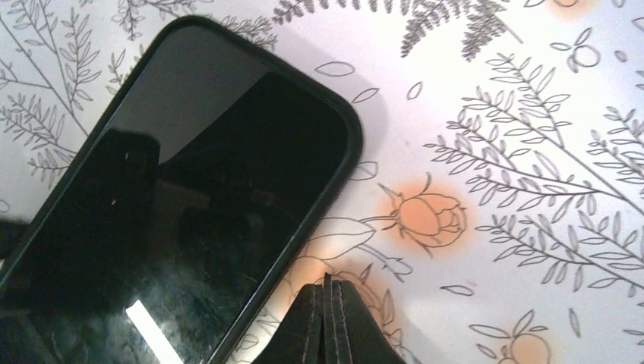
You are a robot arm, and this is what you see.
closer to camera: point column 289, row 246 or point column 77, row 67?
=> point column 289, row 246
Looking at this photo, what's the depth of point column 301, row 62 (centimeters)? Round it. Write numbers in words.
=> eleven centimetres
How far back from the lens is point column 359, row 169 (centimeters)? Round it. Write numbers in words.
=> ten centimetres
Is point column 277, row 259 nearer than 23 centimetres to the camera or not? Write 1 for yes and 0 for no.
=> 1
